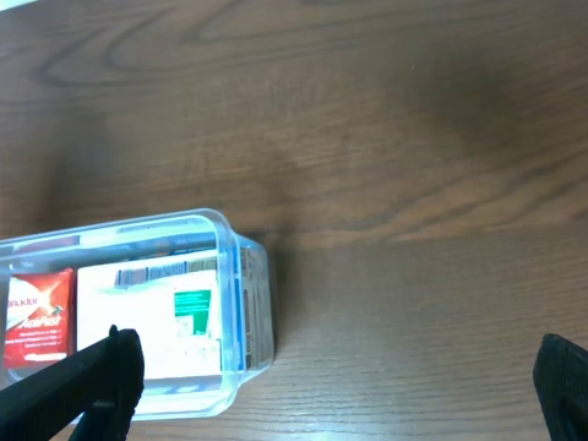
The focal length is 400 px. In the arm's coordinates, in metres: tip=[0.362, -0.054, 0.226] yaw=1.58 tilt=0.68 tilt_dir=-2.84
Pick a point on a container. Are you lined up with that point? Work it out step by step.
Container: at (177, 237)
Going straight down, the gripper lands at: (405, 324)
Gap right in the picture ≈ -0.168 m
Gap up in the picture ≈ 0.065 m
Picture right, in the arm's axes = (cos(yaw), sin(yaw)) = (cos(1.58), sin(1.58)) = (-0.009, 1.000)
Picture up, in the arm's axes = (-sin(yaw), cos(yaw)) = (-1.000, -0.009)
Move = gap right · picture right + gap up · picture up = -0.168 · (-0.009, 1.000) + 0.065 · (-1.000, -0.009) = (-0.063, -0.169) m
New position = tip + move = (0.362, -0.054) + (-0.063, -0.169) = (0.299, -0.223) m
Distance to move = √((-0.063)² + (-0.169)²) = 0.180 m
Lined up (within 0.02 m)? 0.180 ≥ 0.02, so no
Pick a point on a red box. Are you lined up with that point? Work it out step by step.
Red box: at (41, 311)
Going straight down, the gripper lands at: (405, 324)
Gap right in the picture ≈ -0.298 m
Gap up in the picture ≈ 0.007 m
Picture right, in the arm's axes = (cos(yaw), sin(yaw)) = (cos(1.58), sin(1.58)) = (-0.009, 1.000)
Picture up, in the arm's axes = (-sin(yaw), cos(yaw)) = (-1.000, -0.009)
Move = gap right · picture right + gap up · picture up = -0.298 · (-0.009, 1.000) + 0.007 · (-1.000, -0.009) = (-0.004, -0.298) m
New position = tip + move = (0.362, -0.054) + (-0.004, -0.298) = (0.358, -0.352) m
Distance to move = √((-0.004)² + (-0.298)²) = 0.298 m
Lined up (within 0.02 m)? 0.298 ≥ 0.02, so no
